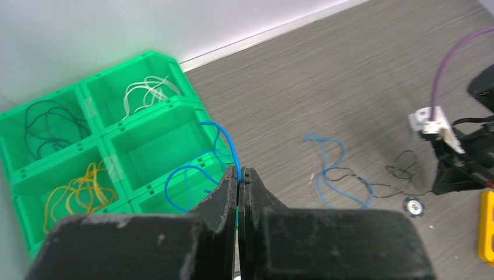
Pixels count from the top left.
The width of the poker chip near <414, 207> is 41 millimetres.
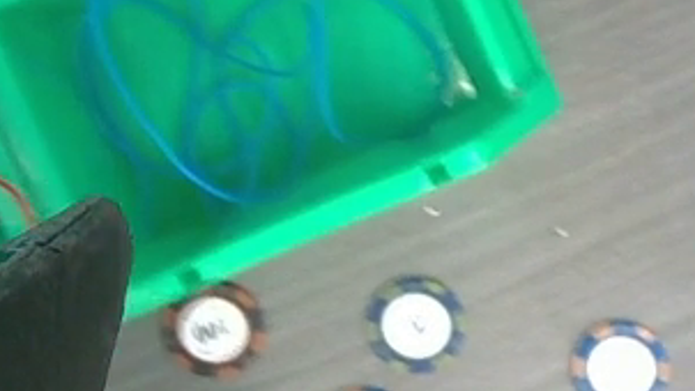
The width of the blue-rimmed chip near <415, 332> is 39 millimetres.
